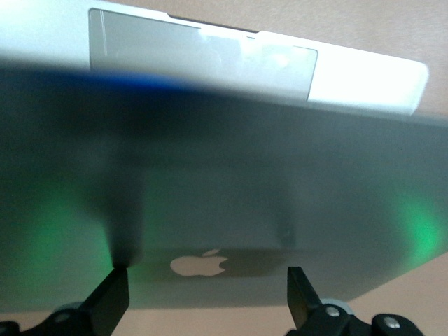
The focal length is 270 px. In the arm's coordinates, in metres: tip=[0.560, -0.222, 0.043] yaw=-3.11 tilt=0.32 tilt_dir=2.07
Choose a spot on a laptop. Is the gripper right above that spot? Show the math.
Laptop: pixel (211, 189)
Going straight down, the gripper lands at: (208, 266)
Error right in the image: about 0.002 m
Error up in the image: about 0.066 m
Image right, in the arm's axes = (cos(yaw), sin(yaw)) = (cos(-3.11), sin(-3.11)) = (-1.000, -0.032)
Image up, in the arm's axes = (-sin(yaw), cos(yaw)) = (0.032, -1.000)
Move = error right * image right + error up * image up = 0.002 * (-1.000, -0.032) + 0.066 * (0.032, -1.000) = (0.000, -0.066) m
Target = tip + move = (0.560, -0.222) + (0.000, -0.066) = (0.560, -0.288) m
Distance to move = sqrt(0.000^2 + (-0.066)^2) = 0.066 m
Lined up (within 0.02 m)? 0.066 >= 0.02, so no
